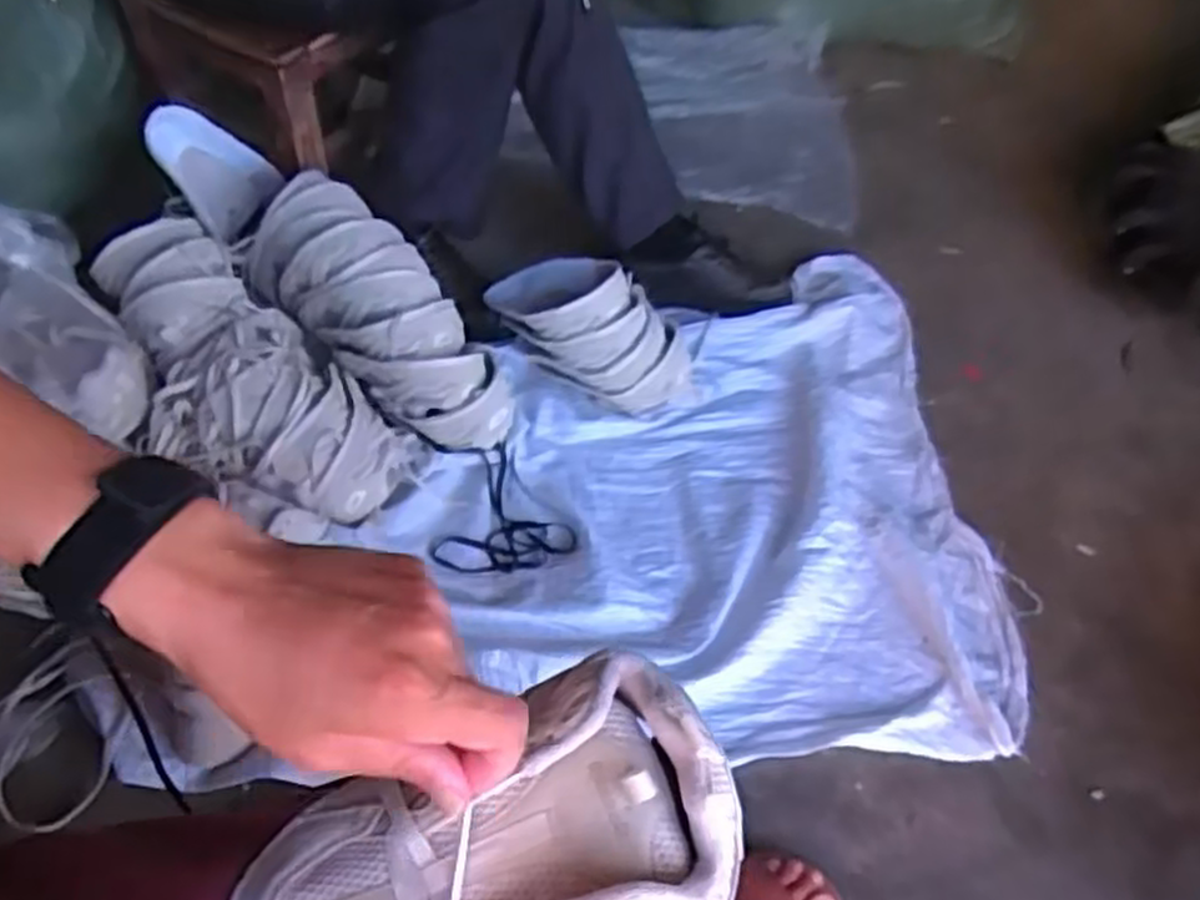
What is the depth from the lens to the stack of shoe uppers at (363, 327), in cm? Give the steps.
Edge pixels: (265, 210), (509, 431)
Real size parallel to the image plane: about 39.6 cm
Size in pixels = sqrt((509 - 265)^2 + (431 - 210)^2) = 329 px
Focal length: about 920 px
Distance = focal length * real size / size in pixels = 920 * 39.6 / 329 = 110.7 cm
